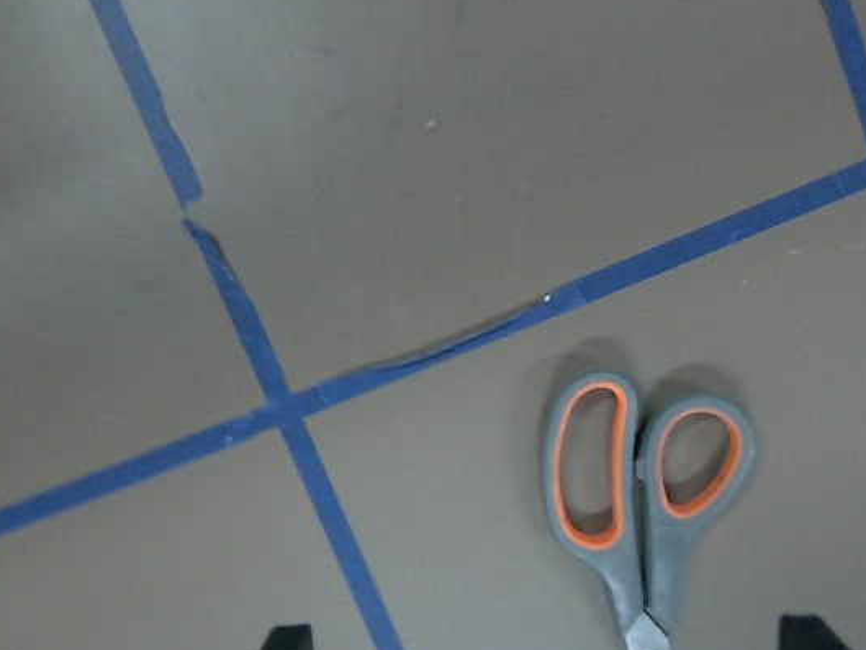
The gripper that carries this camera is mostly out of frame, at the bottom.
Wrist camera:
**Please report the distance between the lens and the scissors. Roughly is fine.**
289 millimeters

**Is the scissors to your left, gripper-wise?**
nope

